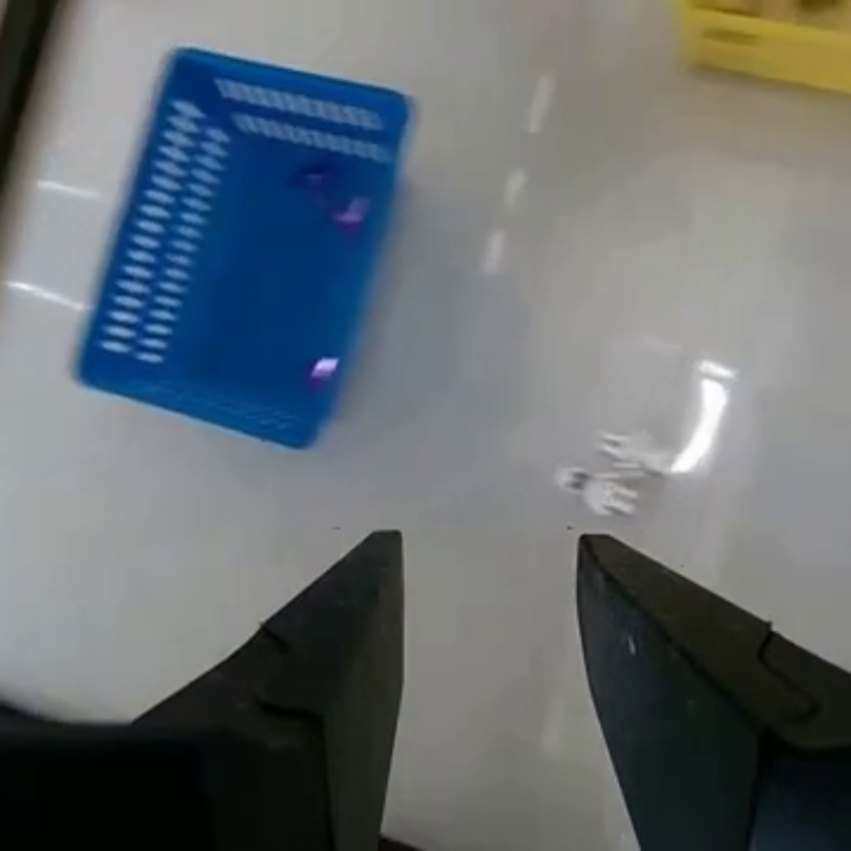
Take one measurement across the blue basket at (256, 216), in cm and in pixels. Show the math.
Real size: about 15.1 cm
Opposite edges: (198, 417), (296, 72)
Size in the image = sqrt((296 - 198)^2 + (417 - 72)^2) = 359 px
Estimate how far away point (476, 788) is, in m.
0.35
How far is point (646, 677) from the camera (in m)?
0.08
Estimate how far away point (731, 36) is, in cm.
31.5
